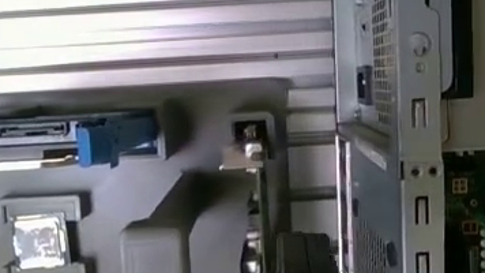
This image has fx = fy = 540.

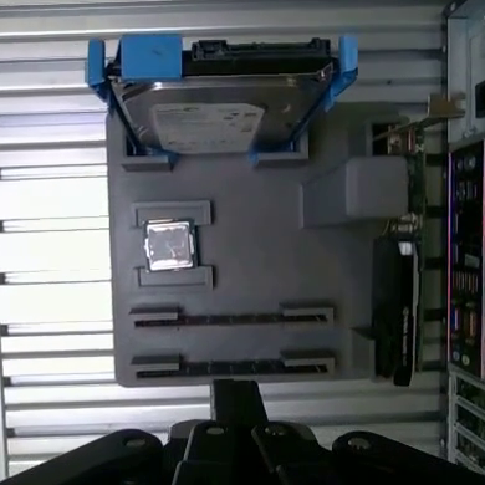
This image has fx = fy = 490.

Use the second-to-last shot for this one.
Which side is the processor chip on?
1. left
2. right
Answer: 1.
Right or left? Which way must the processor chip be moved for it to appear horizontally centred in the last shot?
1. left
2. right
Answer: 2.
